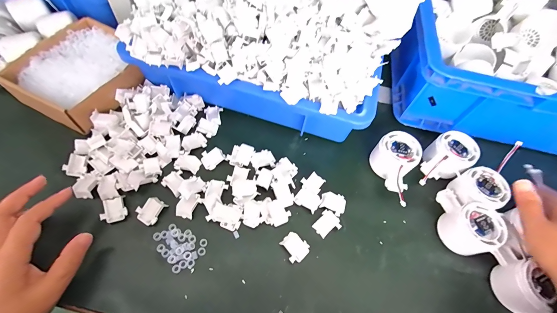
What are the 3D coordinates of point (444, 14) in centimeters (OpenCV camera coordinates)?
(26.6, -22.7, 42.3)

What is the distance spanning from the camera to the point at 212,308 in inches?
11.51

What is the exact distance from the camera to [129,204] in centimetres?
33.8

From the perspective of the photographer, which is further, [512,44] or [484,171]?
[512,44]

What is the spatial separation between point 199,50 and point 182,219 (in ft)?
0.75

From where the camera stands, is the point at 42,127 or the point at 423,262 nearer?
the point at 423,262

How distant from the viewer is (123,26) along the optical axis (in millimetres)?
357

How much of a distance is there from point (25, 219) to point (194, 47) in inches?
10.57

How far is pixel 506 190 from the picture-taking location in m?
0.35

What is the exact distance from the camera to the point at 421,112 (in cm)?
42.5

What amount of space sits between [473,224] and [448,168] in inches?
3.53

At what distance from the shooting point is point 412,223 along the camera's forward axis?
14.41 inches

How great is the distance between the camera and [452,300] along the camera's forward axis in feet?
1.04

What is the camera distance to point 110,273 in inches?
12.10

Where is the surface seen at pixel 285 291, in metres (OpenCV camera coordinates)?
(0.008, 0.158, 0.309)

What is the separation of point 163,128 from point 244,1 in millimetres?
206

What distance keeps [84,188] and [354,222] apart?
355mm

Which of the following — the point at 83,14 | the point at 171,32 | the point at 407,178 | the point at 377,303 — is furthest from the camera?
the point at 83,14

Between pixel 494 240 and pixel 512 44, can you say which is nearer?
pixel 494 240

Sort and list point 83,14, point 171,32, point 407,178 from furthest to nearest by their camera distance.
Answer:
point 83,14 > point 407,178 > point 171,32

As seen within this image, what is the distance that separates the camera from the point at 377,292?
0.32 metres

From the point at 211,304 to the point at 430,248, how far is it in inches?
11.17

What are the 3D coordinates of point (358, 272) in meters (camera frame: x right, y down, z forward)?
(0.100, 0.145, 0.329)
